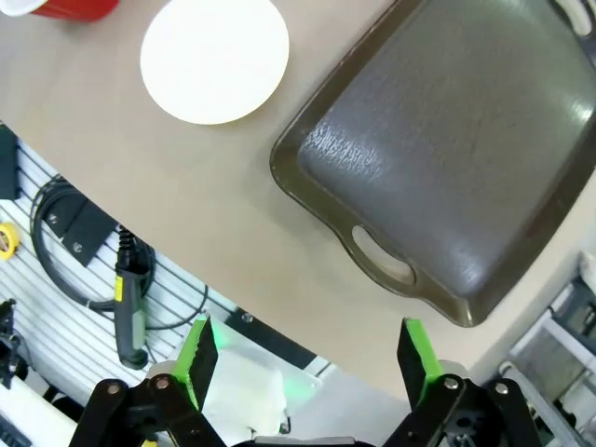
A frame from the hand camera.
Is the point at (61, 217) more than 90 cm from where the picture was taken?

no

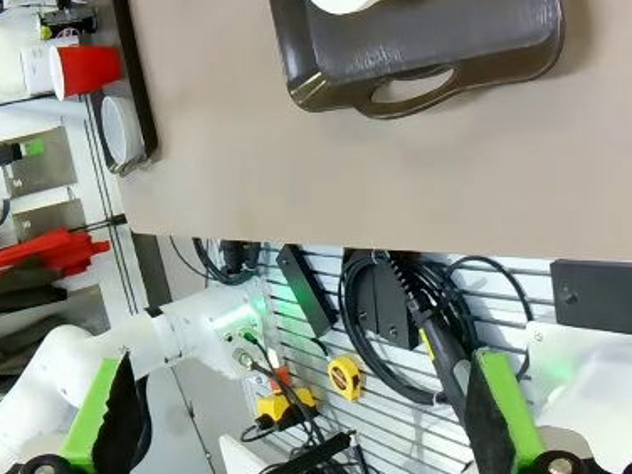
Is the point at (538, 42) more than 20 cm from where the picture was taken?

yes

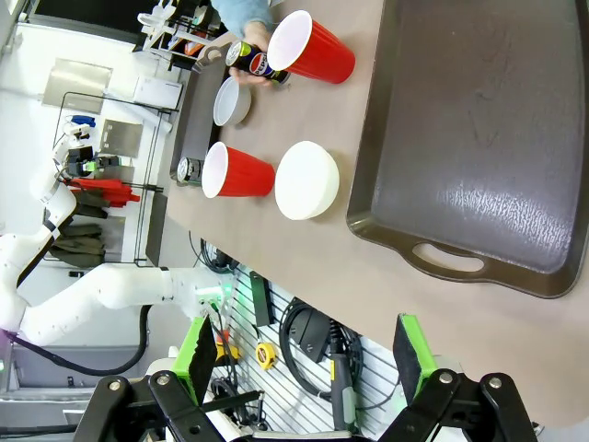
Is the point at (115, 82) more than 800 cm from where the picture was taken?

no

